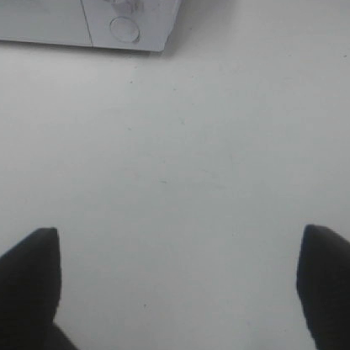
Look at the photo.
the spot at column 120, row 240 depth ... 38.0 centimeters
distance from the spot at column 94, row 160 to the round button at column 124, row 29 ... 16.7 centimeters
distance from camera to the round button at column 124, row 29 ... 48.7 centimeters
the spot at column 250, row 306 range from camera ... 33.8 centimeters
the spot at column 94, row 160/the spot at column 173, row 279 closer to camera ... the spot at column 173, row 279
3D distance between the spot at column 257, row 278 and the spot at column 173, row 279 ... 6.9 centimeters
